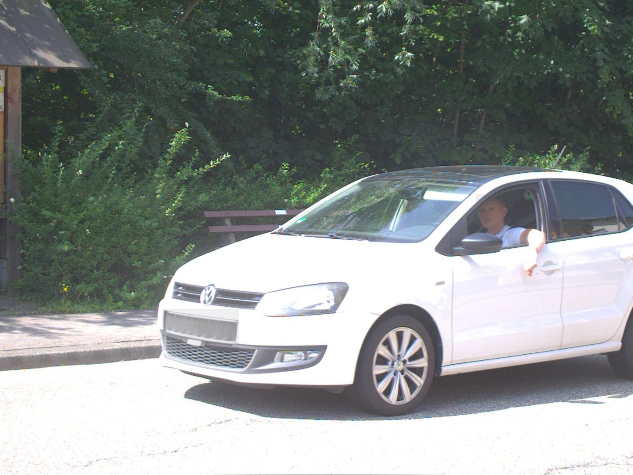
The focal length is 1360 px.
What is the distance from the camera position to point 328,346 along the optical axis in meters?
7.74

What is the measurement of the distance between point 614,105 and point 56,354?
11978 mm

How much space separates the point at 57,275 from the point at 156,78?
3556 mm

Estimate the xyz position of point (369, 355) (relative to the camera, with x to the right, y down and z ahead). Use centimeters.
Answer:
(30, 67, 777)

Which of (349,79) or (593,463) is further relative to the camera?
(349,79)

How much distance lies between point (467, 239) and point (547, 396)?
1301mm

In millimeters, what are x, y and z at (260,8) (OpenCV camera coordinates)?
(-727, -2958, 17623)

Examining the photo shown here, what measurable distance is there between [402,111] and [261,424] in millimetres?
11340

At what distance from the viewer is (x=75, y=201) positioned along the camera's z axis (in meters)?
11.6

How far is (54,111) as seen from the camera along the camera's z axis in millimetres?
16192

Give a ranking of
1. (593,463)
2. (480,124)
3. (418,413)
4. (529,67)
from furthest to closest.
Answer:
(480,124) → (529,67) → (418,413) → (593,463)

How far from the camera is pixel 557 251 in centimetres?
882

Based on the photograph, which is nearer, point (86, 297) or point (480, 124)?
point (86, 297)

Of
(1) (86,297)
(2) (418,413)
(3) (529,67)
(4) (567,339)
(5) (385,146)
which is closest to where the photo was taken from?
(2) (418,413)

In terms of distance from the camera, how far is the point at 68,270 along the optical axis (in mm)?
11632

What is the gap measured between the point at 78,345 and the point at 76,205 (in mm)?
2207

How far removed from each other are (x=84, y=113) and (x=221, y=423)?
32.1 feet

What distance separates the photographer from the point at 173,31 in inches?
617

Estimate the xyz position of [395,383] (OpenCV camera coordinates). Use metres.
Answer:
(0.45, 0.83, 7.72)

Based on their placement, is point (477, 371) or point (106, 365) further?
point (106, 365)

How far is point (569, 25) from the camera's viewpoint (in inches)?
751

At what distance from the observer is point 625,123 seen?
62.0 feet

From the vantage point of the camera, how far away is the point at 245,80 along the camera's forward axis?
1662 centimetres
